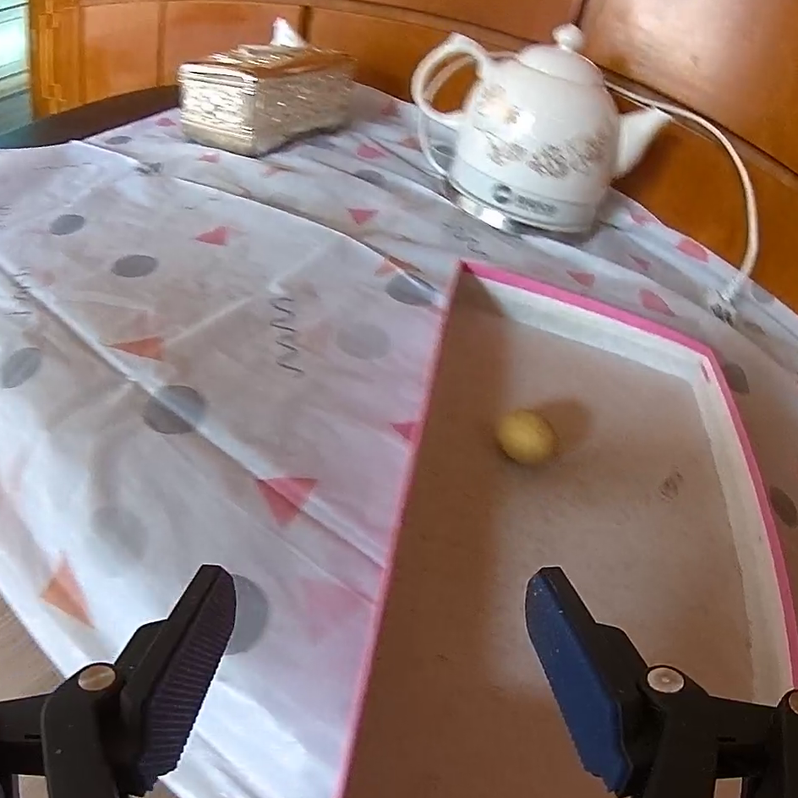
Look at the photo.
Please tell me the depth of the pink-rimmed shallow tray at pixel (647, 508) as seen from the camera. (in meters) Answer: About 0.233 m from the camera.
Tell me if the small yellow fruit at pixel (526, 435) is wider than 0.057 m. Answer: Nope.
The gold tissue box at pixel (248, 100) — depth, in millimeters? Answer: Close to 407 mm.
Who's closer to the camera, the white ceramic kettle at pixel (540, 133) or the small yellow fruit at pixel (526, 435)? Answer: Should be the small yellow fruit.
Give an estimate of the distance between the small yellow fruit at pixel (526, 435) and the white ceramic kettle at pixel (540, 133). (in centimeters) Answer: My estimate is 28.1 cm.
